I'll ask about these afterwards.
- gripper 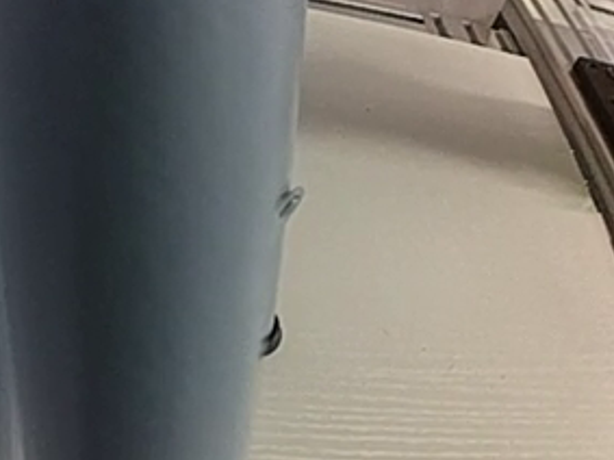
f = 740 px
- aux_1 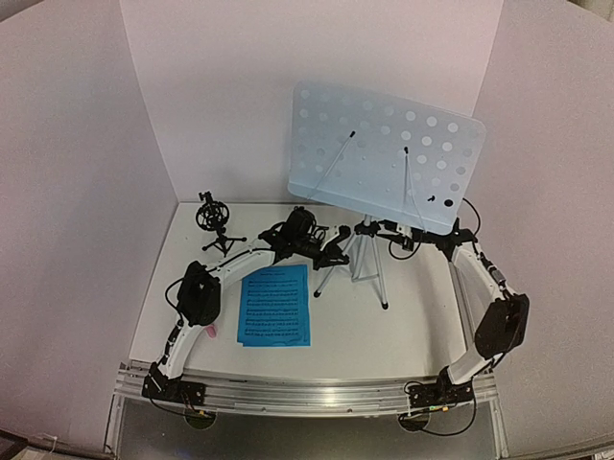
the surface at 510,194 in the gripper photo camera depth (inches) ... 18
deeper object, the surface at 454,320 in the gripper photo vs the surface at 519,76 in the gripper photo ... surface at 519,76 in the gripper photo
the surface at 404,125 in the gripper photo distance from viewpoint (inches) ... 18
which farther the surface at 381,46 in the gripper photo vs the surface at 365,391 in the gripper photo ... surface at 381,46 in the gripper photo
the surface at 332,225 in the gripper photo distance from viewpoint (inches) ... 15
